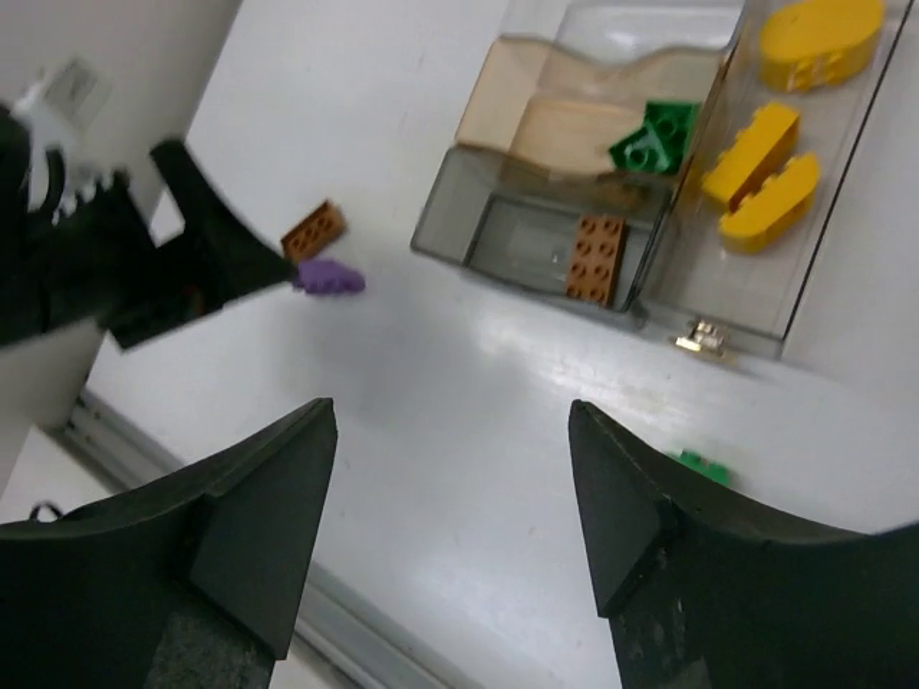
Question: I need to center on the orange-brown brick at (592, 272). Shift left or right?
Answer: Right

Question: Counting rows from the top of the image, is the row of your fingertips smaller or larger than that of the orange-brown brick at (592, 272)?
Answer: Larger

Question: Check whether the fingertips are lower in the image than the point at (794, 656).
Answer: No

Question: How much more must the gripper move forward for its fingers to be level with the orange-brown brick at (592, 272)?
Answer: 19.8 cm

